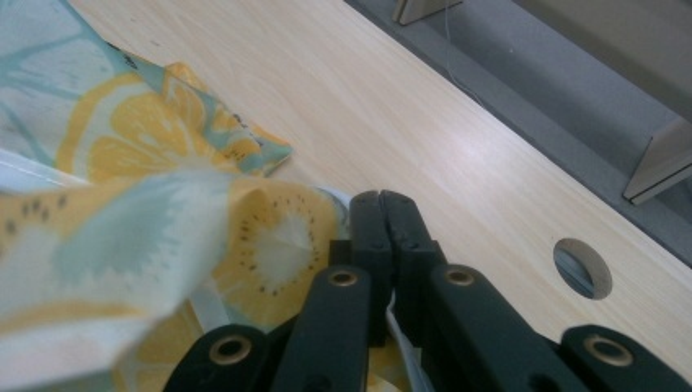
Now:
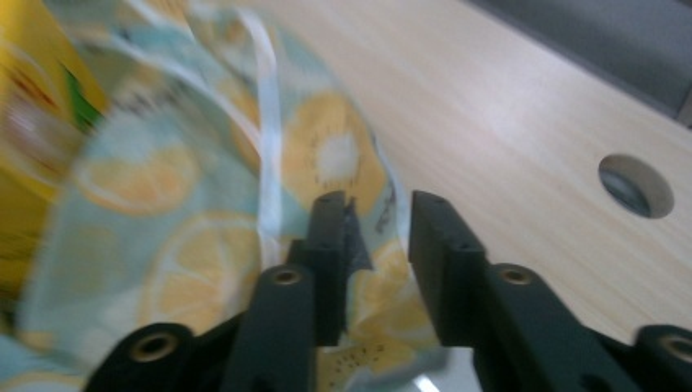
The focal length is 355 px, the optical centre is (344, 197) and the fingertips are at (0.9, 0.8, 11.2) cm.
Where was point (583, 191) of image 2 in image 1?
[539, 270]
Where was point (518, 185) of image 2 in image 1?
[485, 260]
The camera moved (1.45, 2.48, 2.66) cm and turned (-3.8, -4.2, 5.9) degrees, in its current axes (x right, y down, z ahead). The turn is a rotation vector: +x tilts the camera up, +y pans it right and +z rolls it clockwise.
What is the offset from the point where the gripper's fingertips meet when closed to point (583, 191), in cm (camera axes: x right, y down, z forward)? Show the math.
Match in image 1: (539, 270)
Lens distortion: small
Without the rotation = (539, 270) rotated by (3.8, 4.2, -5.9) degrees = (578, 226)
Parallax in y = 226 - 191 = 35 px
Pixels from centre = 226 - 197 = 29 px
Depth = (focal length * move down - pixels from centre * move ahead) / parallax = (355 * 2.48 - 29 * 2.66) / 35 = (880.4 - 77.14) / 35 = 803.26 / 35 = 23.0 cm
Right of the camera ≈ 15.7 cm
Down from the camera ≈ -0.3 cm
Offset = (right, down, depth) - fingertips = (15.7, -0.3, 23.0) - (0.9, 0.8, 11.2) = (14.8, -1.1, 11.8) cm
Between the fingers? no
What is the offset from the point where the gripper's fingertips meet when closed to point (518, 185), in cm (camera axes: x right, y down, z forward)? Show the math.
Match in image 1: (485, 260)
Lens distortion: small
Without the rotation = (485, 260) rotated by (3.8, 4.2, -5.9) degrees = (519, 221)
Parallax in y = 221 - 185 = 36 px
Pixels from centre = 221 - 197 = 24 px
Depth = (focal length * move down - pixels from centre * move ahead) / parallax = (355 * 2.48 - 24 * 2.66) / 36 = (880.4 - 63.84) / 36 = 816.56 / 36 = 22.7 cm
Right of the camera = (x - centre x) * depth / focal length = (518 - 344) * 22.7 / 355 = 11.1 cm
Down from the camera = (y - centre y) * depth / focal length = (185 - 197) * 22.7 / 355 = -0.8 cm
Offset = (right, down, depth) - fingertips = (11.1, -0.8, 22.7) - (0.9, 0.8, 11.2) = (10.2, -1.6, 11.5) cm
Between the fingers? no
